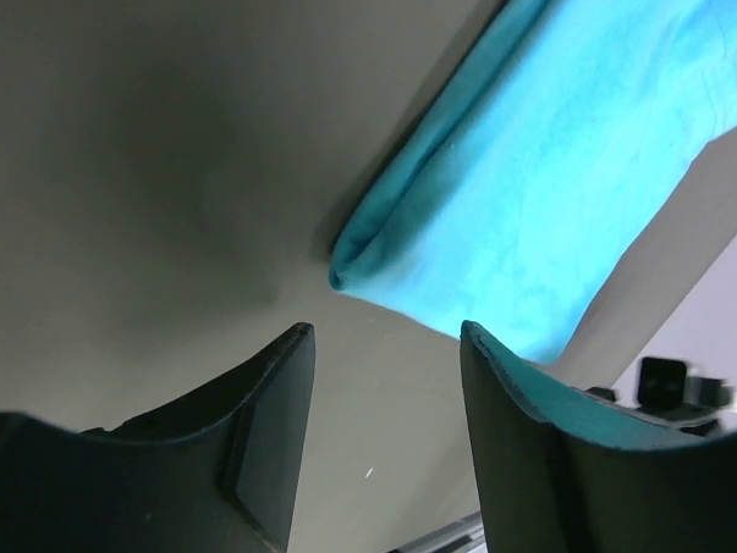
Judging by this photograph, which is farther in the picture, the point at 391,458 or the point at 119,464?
the point at 391,458

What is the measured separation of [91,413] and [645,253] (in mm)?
415

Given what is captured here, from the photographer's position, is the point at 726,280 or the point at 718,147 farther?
the point at 726,280

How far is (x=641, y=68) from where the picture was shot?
0.186 metres

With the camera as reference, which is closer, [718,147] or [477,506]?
[718,147]

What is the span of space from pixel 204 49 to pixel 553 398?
98 mm

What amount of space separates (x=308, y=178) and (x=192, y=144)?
0.115 feet

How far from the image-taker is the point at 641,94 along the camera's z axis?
19.4 centimetres

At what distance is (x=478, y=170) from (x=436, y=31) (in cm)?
4.2

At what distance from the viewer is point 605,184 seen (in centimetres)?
23.7

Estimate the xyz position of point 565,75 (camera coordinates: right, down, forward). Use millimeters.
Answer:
(69, -70, 163)

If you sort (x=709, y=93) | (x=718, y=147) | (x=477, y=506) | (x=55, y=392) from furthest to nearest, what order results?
(x=477, y=506) > (x=718, y=147) > (x=709, y=93) > (x=55, y=392)

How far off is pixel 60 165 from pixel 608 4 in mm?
167

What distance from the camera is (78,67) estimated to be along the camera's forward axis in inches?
3.44

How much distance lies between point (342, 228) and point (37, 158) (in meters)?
0.084

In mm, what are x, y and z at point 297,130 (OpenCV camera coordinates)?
(-18, -38, 123)

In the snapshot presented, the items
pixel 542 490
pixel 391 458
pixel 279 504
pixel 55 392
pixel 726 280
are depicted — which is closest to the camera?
pixel 542 490

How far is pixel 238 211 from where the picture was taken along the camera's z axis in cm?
12.7

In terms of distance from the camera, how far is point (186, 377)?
0.492ft

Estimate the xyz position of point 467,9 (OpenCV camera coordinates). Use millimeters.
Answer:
(28, -77, 134)

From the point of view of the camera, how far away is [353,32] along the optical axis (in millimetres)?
116

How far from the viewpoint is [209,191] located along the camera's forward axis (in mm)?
118

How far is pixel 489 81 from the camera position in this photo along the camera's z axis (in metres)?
0.140
